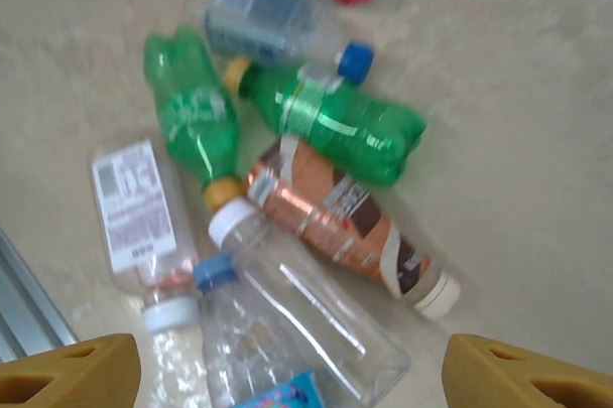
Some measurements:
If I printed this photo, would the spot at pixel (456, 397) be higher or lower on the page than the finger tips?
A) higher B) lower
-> B
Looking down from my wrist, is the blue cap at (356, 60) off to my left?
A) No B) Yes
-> A
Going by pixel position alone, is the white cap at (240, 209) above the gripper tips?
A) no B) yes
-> B
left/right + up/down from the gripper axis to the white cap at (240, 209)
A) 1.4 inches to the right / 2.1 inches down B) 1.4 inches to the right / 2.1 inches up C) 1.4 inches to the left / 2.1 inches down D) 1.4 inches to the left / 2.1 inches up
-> C
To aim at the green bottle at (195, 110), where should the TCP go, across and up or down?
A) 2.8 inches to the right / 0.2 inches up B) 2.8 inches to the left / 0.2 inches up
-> B
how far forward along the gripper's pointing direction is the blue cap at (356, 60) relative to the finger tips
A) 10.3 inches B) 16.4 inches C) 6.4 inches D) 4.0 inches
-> A
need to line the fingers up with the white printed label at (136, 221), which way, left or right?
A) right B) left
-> B
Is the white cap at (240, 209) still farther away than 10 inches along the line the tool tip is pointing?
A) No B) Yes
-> A
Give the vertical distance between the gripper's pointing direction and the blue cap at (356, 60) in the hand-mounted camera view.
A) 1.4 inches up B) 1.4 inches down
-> A
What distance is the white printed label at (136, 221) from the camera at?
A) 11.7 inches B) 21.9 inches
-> A
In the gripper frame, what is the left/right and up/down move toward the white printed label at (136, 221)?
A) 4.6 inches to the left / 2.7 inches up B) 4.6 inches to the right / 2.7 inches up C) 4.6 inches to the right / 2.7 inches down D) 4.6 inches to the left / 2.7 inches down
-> D
